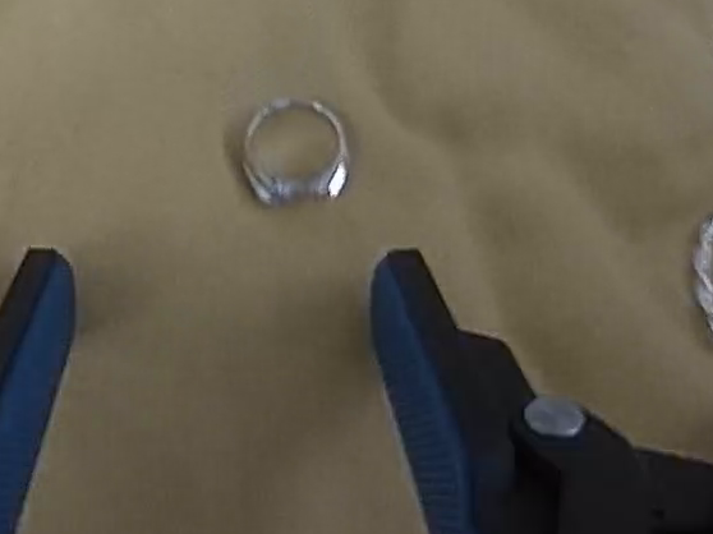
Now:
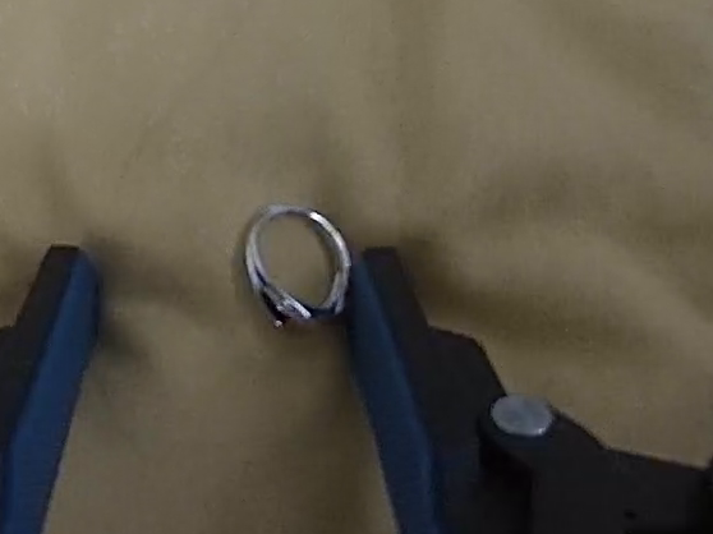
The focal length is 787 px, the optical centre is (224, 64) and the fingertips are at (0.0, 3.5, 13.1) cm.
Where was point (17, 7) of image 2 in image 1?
out of view
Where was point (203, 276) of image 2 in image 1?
[209, 170]
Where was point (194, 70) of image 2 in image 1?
[204, 5]
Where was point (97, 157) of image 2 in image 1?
[122, 74]
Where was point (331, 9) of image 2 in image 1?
out of view
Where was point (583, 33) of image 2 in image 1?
out of view
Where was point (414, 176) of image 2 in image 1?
[383, 98]
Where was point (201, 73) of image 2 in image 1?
[209, 8]
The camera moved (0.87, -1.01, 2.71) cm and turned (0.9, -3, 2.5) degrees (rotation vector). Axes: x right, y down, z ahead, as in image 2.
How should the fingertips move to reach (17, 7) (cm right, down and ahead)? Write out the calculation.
Match in image 1: out of view, so can't triangulate
Estimated depth ≈ 13.2 cm
Right of the camera = (x − centre x) × depth ÷ focal length = (17 − 224) × 13.2 ÷ 787 = -3.5 cm
Down from the camera = (y − centre y) × depth ÷ focal length = (7 − 64) × 13.2 ÷ 787 = -1.0 cm
Offset = (right, down, depth) − fingertips = (-3.5, -1.0, 13.2) − (0.0, 3.5, 13.1) = (-3.5, -4.5, 0.1) cm
Would the fingertips close on that exact spot? no
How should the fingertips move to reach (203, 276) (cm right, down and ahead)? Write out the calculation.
Match in image 1: (209, 170)
Lens distortion: small
Without the rotation = (209, 170) rotated by (-0.9, 3, -2.5) degrees = (255, 182)
Parallax in y = 182 − 276 = -94 px
Pixels from centre = 182 − 64 = 118 px
Depth = (focal length × move down − pixels from centre × move ahead) ÷ parallax = (787 × (-1.01) − 118 × 2.71) ÷ (-94) = (-794.87 − 319.78) ÷ (-94) = -1114.65 ÷ (-94) = 11.9 cm
Right of the camera = (x − centre x) × depth ÷ focal length = (203 − 224) × 11.9 ÷ 787 = -0.3 cm
Down from the camera = (y − centre y) × depth ÷ focal length = (276 − 64) × 11.9 ÷ 787 = 3.2 cm
Offset = (right, down, depth) − fingertips = (-0.3, 3.2, 11.9) − (0.0, 3.5, 13.1) = (-0.3, -0.3, -1.2) cm
Would the fingertips close on that exact spot? yes
